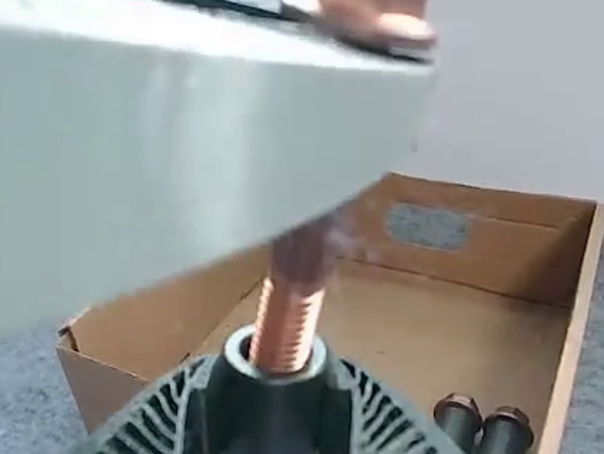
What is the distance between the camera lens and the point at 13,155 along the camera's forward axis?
0.04m

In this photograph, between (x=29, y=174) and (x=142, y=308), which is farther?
(x=142, y=308)

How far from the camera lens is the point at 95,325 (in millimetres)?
266

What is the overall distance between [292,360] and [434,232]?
33.0 cm

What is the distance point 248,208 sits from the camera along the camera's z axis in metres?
0.06

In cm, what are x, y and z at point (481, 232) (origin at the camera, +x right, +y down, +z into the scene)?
(9.7, 0.3, 34.9)

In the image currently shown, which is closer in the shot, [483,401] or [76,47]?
[76,47]

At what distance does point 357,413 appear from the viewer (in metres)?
0.10

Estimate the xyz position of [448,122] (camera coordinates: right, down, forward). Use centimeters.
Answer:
(10.1, -7.2, 44.8)

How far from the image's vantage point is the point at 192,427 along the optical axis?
10.6cm

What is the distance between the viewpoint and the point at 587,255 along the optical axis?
0.27m

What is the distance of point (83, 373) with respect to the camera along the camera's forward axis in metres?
0.25

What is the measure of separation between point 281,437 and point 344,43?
66mm

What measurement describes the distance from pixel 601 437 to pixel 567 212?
10.9 cm

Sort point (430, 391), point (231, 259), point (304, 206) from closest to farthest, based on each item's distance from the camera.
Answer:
point (304, 206)
point (430, 391)
point (231, 259)

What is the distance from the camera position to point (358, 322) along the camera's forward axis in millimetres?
351

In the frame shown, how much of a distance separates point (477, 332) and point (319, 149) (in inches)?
11.41

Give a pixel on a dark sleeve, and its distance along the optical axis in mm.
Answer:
(266, 446), 112 mm
